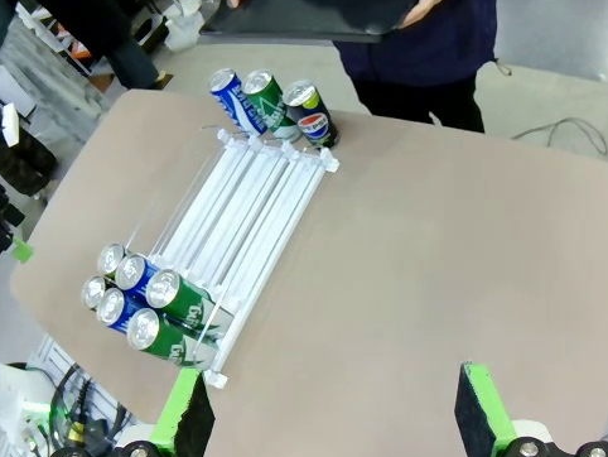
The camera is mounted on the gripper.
For pixel (x=10, y=51) and pixel (x=49, y=400), whose distance to the camera is larger? pixel (x=10, y=51)
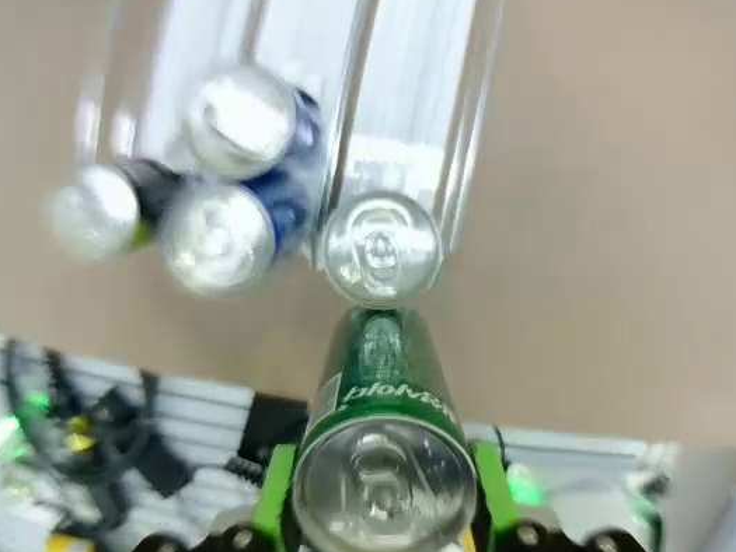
For pixel (x=717, y=278) and pixel (x=234, y=223), whose distance to the camera is larger? pixel (x=717, y=278)
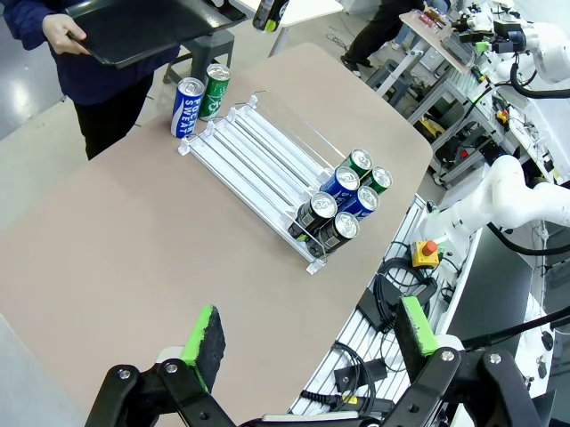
For pixel (x=107, y=300) and pixel (x=5, y=215), whose distance to the camera is larger? pixel (x=5, y=215)
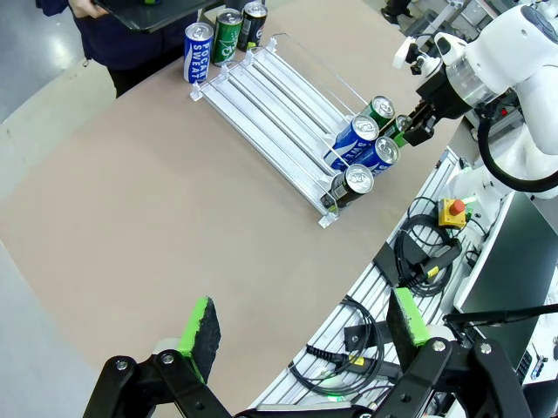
For pixel (x=57, y=56) and pixel (x=151, y=101), whose distance to the camera is larger? pixel (x=57, y=56)
